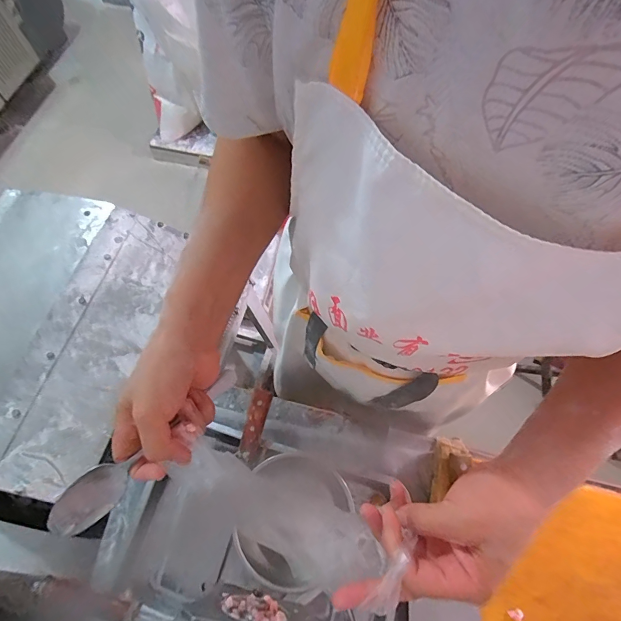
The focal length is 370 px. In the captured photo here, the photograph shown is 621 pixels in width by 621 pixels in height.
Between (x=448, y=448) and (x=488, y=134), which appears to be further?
(x=448, y=448)

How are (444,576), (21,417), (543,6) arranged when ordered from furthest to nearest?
(21,417) → (444,576) → (543,6)

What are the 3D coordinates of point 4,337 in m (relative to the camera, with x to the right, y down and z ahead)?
(-0.508, 0.045, 0.620)

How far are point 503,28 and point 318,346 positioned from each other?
1.310 feet

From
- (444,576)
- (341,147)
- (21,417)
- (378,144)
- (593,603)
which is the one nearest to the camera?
(378,144)

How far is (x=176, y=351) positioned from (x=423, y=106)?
0.883 feet

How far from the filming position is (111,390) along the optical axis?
0.639 metres

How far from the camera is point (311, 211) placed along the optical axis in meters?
0.309

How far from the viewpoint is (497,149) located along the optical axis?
171mm

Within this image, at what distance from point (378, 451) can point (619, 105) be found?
0.560 m

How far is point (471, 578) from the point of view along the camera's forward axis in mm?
269

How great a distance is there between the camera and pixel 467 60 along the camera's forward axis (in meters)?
0.157

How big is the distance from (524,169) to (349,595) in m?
0.328

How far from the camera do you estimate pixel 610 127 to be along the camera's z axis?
0.143 metres

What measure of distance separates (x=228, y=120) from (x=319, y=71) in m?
0.139

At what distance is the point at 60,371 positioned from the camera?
618 millimetres

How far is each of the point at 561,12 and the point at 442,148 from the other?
0.216 feet

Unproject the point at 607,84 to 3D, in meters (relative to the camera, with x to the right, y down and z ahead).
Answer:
(0.107, -0.081, 0.134)

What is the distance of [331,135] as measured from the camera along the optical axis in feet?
0.746

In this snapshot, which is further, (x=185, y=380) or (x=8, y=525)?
(x=8, y=525)

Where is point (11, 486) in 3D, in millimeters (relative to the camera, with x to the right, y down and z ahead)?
(-447, 263, 557)

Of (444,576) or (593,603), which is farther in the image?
(593,603)

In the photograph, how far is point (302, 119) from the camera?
9.44 inches
